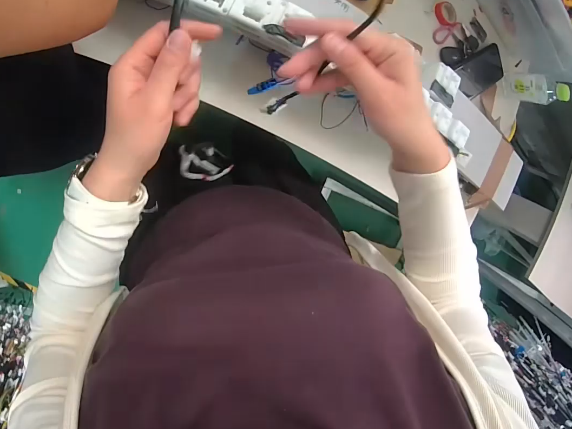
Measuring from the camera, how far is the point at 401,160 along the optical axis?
27.4 cm

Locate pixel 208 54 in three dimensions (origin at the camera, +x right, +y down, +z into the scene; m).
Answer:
(-0.099, -0.225, 0.416)

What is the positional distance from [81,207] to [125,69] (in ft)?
0.378

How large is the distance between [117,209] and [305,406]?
0.205 m

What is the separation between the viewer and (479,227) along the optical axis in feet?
6.926

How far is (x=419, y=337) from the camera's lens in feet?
0.707

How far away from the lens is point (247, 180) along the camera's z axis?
0.566 meters

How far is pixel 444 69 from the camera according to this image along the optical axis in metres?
0.392

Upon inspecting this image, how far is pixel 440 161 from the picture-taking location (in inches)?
9.97

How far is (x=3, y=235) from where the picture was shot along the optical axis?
3.829 feet

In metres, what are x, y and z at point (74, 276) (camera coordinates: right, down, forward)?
(-0.190, 0.057, 0.254)

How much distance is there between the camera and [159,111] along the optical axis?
20.4 centimetres

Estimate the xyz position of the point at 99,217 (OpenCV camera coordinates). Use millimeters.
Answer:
(-148, 2, 236)

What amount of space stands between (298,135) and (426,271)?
0.272 metres

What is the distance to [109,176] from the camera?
22.0cm
